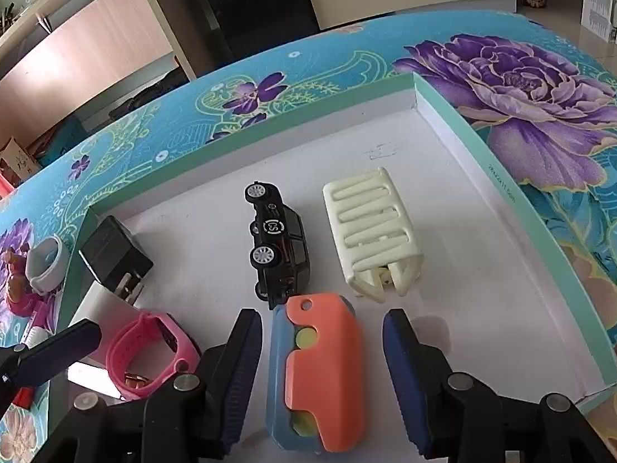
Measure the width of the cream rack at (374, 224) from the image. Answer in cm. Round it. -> About 3cm
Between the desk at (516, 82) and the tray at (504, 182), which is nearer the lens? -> The tray
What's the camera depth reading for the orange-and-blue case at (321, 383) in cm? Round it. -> About 13cm
